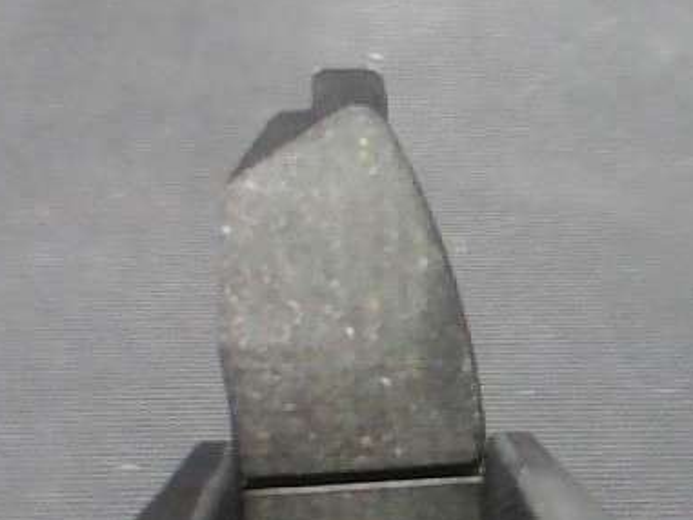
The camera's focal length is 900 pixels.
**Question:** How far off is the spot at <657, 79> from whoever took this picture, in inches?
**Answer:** 19

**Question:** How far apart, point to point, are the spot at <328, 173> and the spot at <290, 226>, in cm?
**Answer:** 1

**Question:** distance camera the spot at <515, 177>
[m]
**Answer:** 0.44

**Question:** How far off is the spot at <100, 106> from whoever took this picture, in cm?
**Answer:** 46

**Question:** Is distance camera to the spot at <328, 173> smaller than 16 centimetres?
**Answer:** yes

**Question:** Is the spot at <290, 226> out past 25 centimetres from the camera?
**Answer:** no

